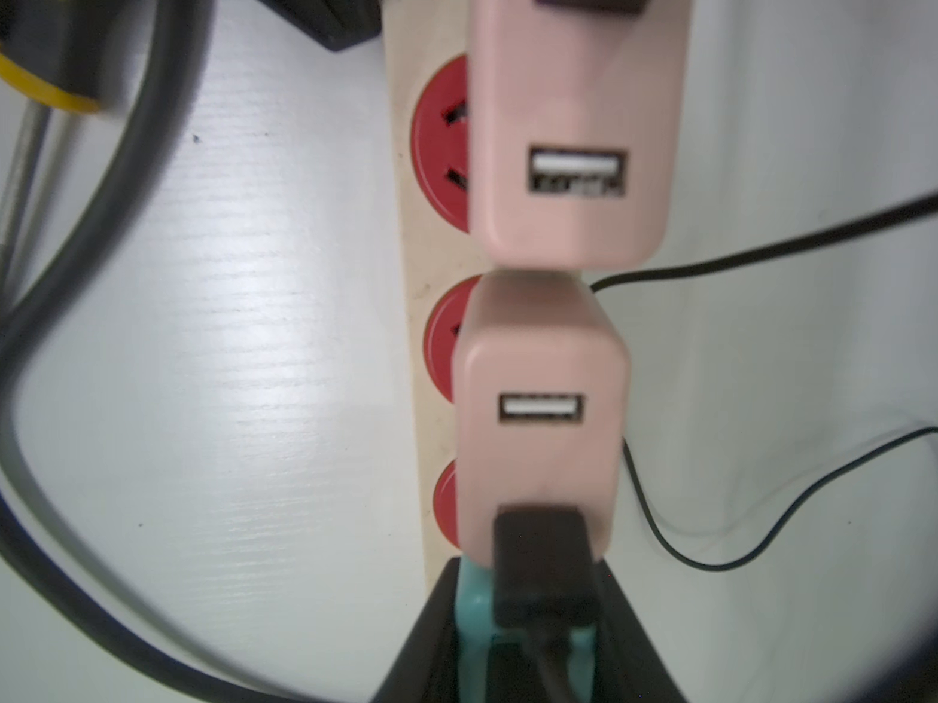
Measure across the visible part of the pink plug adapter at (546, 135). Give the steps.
True size ~ 2.7 cm
Opposite edges: (469, 135), (677, 135)
Size in the image = 677 - 469 = 208 px
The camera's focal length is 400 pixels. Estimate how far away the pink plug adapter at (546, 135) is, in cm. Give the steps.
Depth = focal length * true size / size in the image = 400 * 2.7 / 208 = 5.2 cm
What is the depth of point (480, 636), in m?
0.061
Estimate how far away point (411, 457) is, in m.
0.136
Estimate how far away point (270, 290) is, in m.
0.113
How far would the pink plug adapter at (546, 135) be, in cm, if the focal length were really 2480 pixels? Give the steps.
Depth = focal length * true size / size in the image = 2480 * 2.7 / 208 = 32.2 cm
